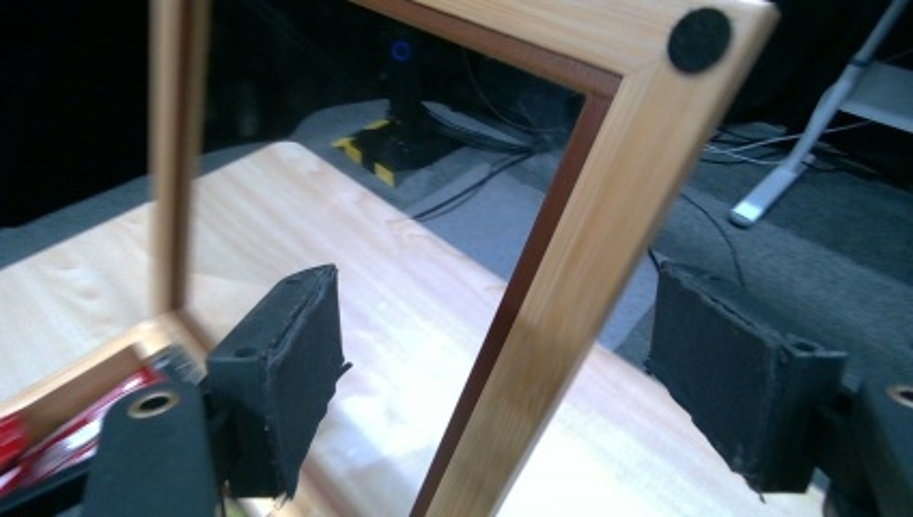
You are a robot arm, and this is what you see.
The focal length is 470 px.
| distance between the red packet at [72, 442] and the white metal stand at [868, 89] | 185 cm. |
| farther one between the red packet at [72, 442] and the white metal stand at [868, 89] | The white metal stand. |
